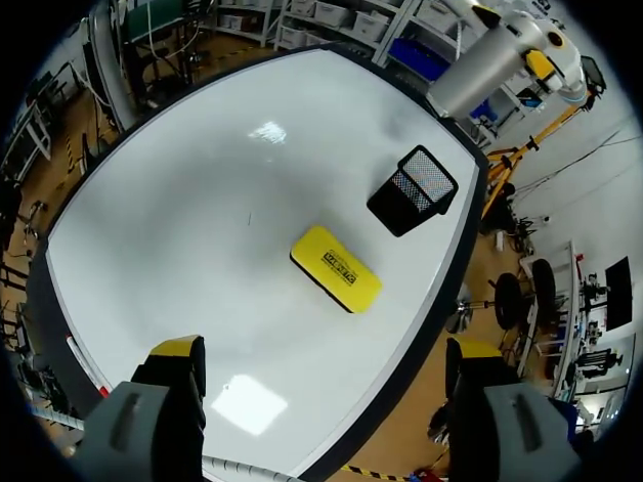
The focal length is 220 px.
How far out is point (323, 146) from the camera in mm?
328

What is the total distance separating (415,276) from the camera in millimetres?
294

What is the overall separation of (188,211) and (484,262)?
196.5 centimetres

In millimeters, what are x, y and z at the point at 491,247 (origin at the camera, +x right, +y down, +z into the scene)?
(1554, 43, 1522)

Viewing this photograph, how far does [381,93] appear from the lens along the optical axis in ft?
1.441

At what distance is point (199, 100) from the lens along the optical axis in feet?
0.998

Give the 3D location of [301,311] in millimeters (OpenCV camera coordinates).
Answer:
(-24, 82, 242)

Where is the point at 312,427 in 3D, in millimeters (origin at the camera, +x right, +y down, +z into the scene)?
(-12, 231, 194)

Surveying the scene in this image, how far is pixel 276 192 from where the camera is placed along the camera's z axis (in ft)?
0.926

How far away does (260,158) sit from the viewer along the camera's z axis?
29.4cm

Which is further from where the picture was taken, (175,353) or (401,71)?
(401,71)

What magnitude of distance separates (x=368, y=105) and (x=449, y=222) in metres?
0.302

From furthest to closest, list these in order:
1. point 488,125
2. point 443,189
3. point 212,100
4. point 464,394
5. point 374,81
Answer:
point 488,125, point 374,81, point 212,100, point 443,189, point 464,394

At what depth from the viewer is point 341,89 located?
0.401 meters

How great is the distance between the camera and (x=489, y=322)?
4.197ft

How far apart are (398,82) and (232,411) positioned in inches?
32.74

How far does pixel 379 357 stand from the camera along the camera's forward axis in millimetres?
244

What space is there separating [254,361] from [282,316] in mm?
64

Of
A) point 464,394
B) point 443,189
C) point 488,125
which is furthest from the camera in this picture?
point 488,125

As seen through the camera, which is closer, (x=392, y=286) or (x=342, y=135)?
(x=392, y=286)

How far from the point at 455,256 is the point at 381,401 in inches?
10.57

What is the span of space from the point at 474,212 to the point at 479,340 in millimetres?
1462

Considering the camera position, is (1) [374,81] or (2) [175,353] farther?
(1) [374,81]
